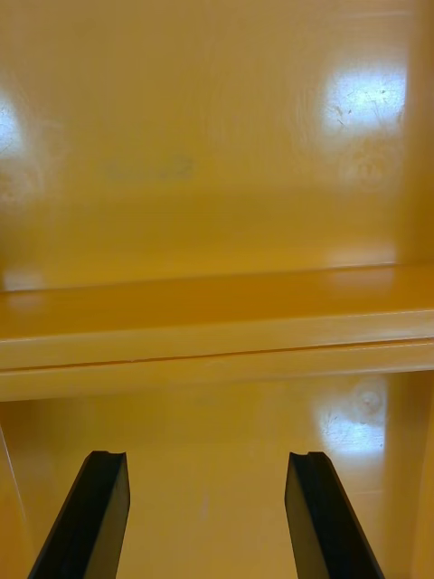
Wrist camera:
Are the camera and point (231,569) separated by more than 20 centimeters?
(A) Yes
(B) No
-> (A) Yes
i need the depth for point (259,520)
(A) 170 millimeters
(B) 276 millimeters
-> (B) 276 millimeters
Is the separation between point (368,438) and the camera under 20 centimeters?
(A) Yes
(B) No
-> (B) No
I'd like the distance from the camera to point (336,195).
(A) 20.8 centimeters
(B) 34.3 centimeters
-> (A) 20.8 centimeters
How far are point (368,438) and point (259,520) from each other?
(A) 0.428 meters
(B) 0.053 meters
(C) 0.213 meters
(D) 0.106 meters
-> (D) 0.106 meters
